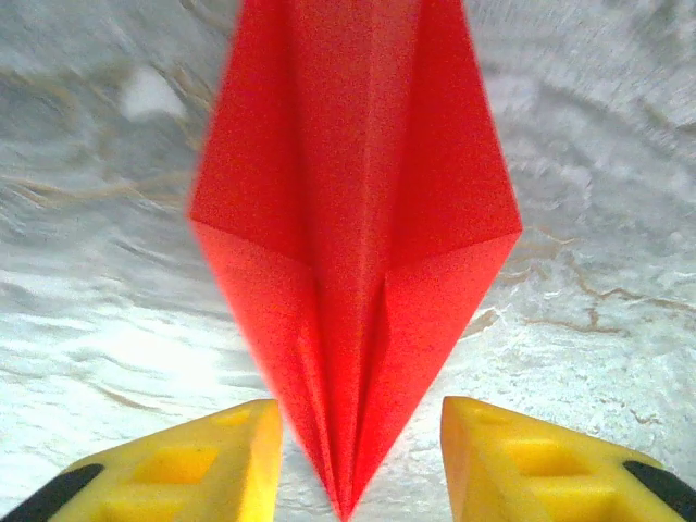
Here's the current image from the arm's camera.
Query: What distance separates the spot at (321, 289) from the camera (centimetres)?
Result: 14
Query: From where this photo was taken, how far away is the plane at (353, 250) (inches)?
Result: 5
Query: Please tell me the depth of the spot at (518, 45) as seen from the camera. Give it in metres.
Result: 0.16
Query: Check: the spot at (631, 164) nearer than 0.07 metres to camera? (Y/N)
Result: N.
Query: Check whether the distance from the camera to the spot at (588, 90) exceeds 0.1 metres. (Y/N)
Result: Y.
